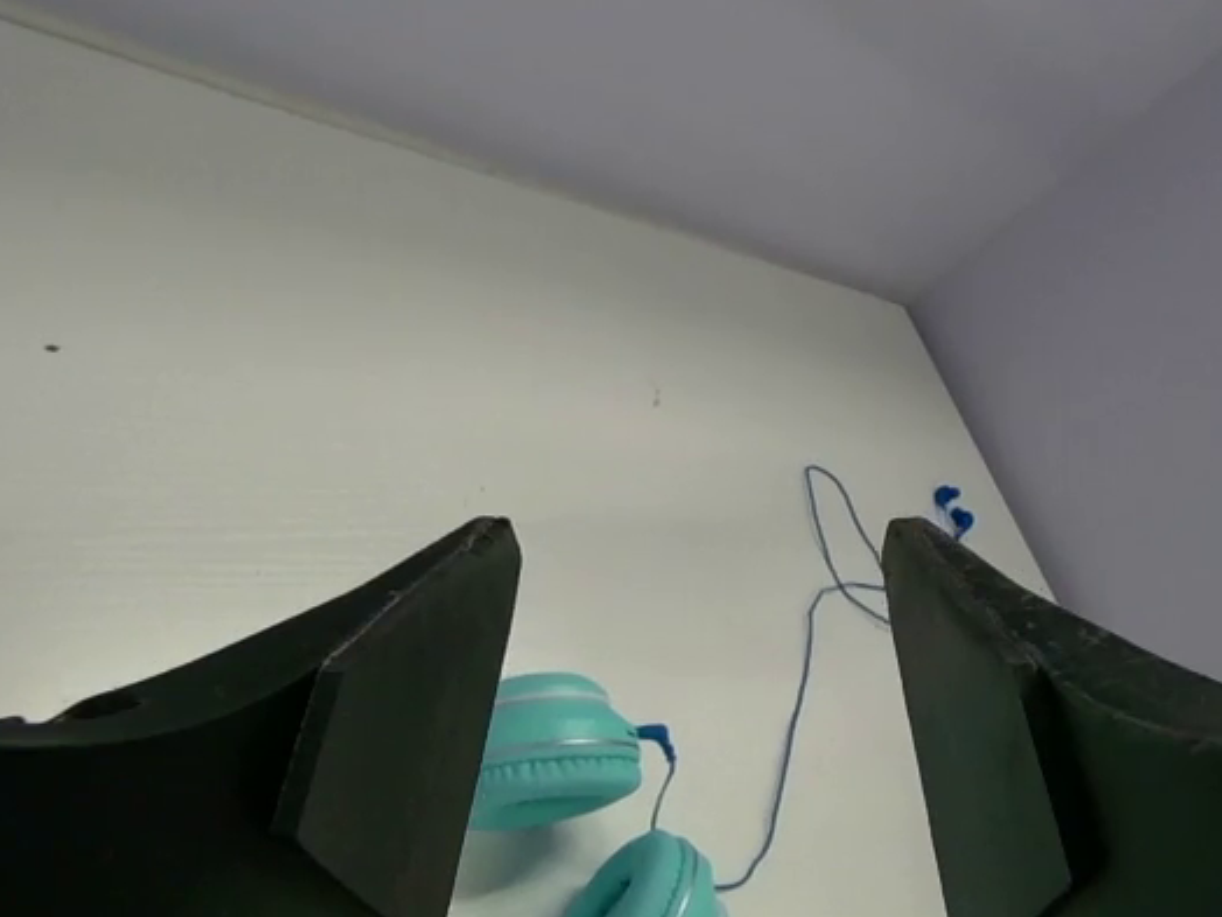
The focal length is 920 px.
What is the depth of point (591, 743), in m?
0.375
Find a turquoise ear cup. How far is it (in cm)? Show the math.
Location: (563, 757)
Edge pixels: (556, 673), (556, 820)
Size in pixels = 820 - 673 = 147 px
Real size ≈ 6.4 cm
Distance = focal length * real size / size in pixels = 920 * 6.4 / 147 = 40.1 cm
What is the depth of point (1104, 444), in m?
0.906
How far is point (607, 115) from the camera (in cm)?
68.4
